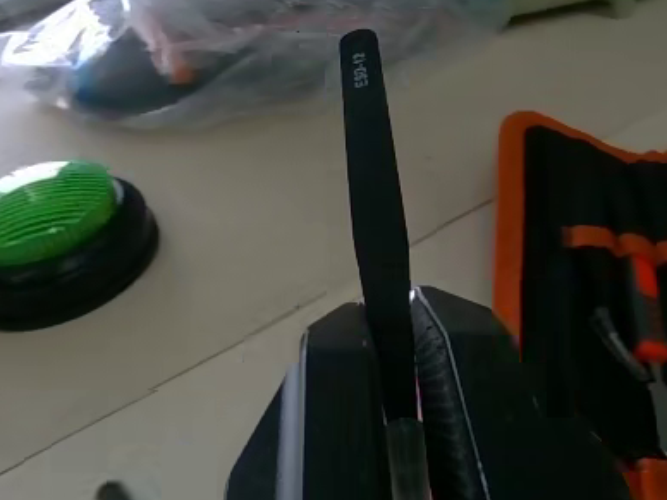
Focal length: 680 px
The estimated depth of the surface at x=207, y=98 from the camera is 0.352 meters.
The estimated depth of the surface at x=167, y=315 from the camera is 0.258 meters.
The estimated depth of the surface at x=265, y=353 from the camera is 0.235 meters.
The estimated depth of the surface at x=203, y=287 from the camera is 0.268 meters.
